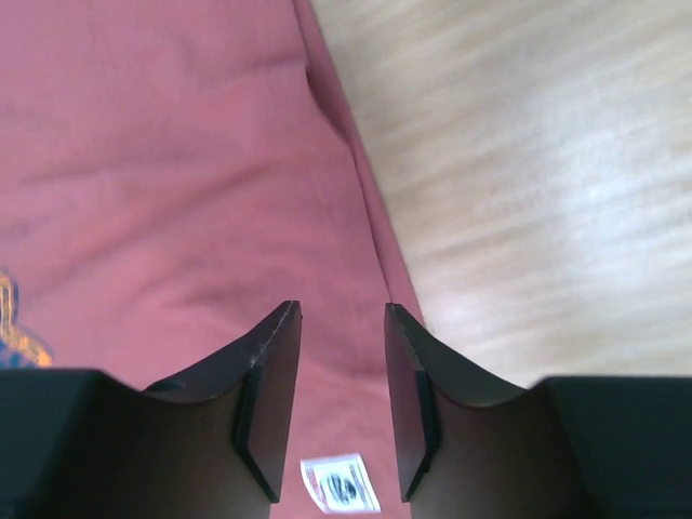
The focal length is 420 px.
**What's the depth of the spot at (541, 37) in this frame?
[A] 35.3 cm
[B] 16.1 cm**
[B] 16.1 cm

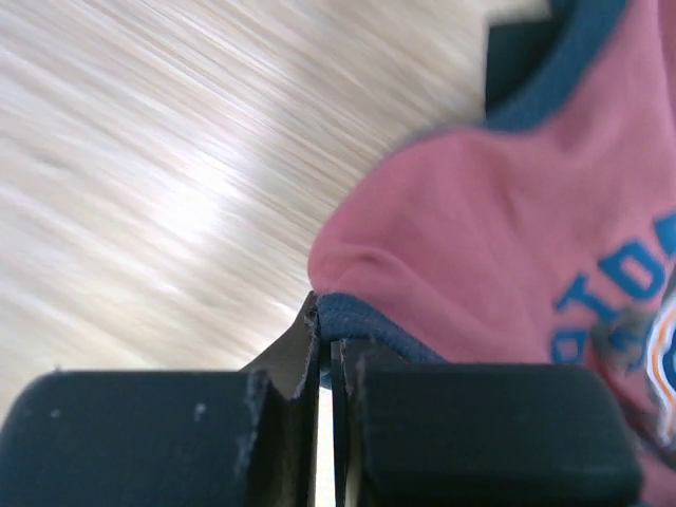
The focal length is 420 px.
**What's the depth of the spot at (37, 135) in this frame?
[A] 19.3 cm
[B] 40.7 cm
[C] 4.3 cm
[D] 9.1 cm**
[A] 19.3 cm

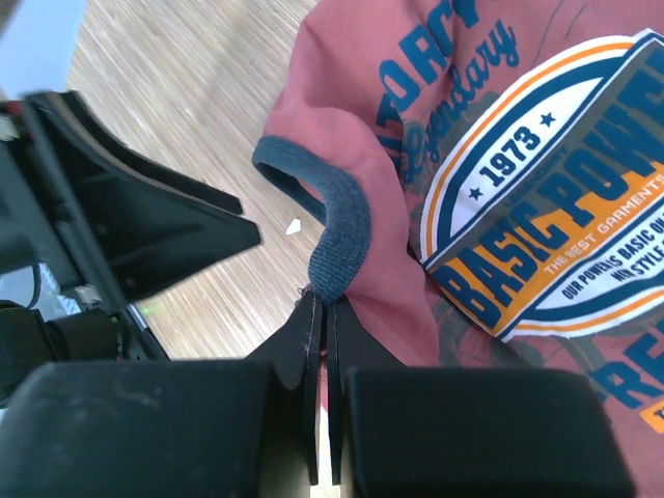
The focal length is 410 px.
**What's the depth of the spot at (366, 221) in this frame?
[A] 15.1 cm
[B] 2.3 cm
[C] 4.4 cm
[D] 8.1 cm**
[A] 15.1 cm

